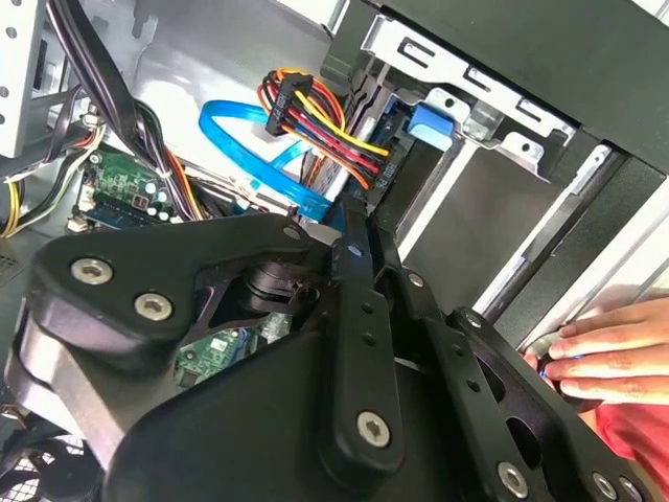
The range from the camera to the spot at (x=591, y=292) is 15.2 inches.
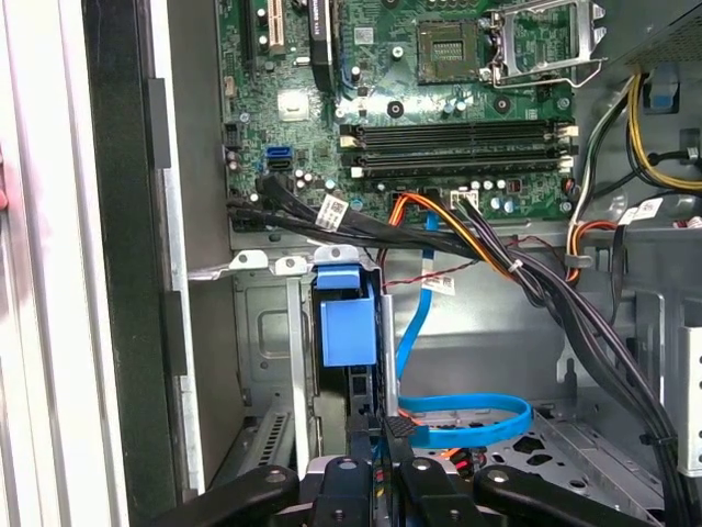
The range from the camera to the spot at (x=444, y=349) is 13.2 inches.
